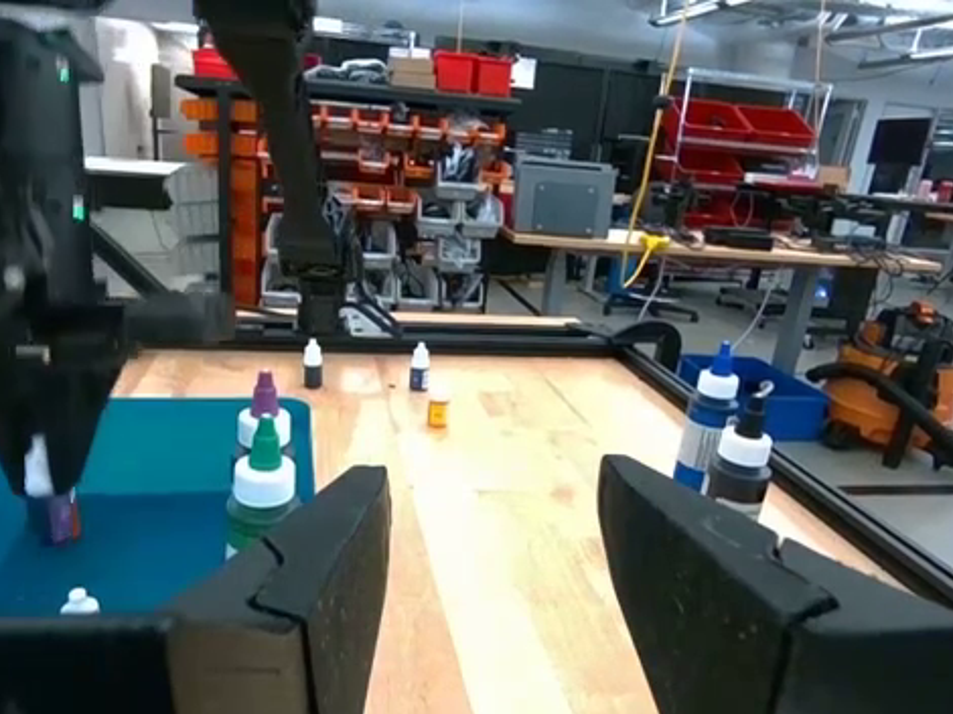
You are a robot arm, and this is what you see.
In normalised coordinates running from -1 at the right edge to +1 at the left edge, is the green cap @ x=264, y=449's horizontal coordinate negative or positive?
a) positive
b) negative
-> a
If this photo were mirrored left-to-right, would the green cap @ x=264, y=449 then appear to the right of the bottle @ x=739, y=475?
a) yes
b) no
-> a
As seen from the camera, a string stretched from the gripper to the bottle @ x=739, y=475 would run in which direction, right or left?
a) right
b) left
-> a
